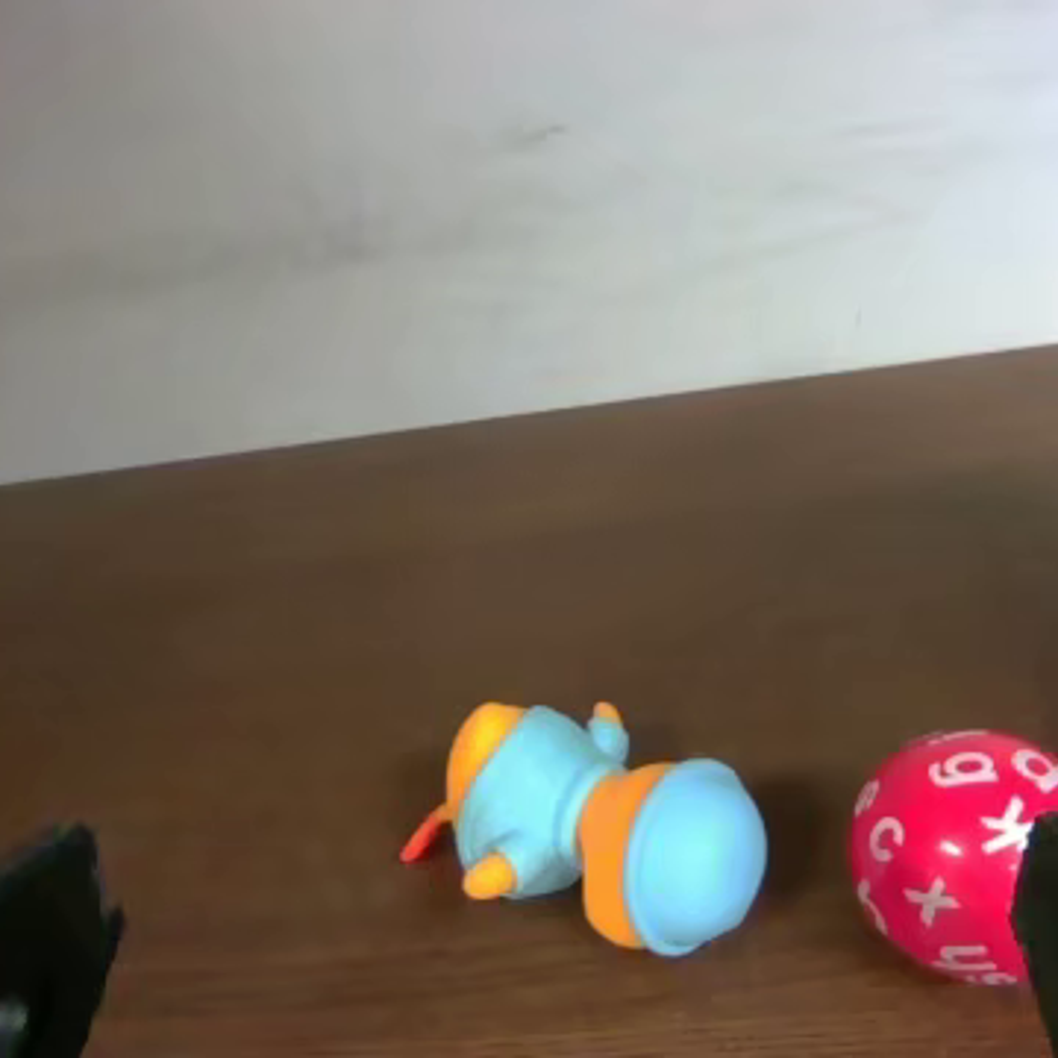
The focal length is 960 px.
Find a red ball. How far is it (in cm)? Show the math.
Position in the image: (953, 803)
Endpoints: (908, 953), (1017, 739)
Span in the image = sqrt((1017 - 908)^2 + (953 - 739)^2) = 240 px
Actual span: about 6.2 cm
Depth = focal length * actual span / span in the image = 960 * 6.2 / 240 = 24.8 cm
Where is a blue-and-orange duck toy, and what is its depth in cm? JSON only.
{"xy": [650, 833], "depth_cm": 25.3}
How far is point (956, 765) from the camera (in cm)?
24.4
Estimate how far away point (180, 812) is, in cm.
35.4
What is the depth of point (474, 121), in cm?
54.4
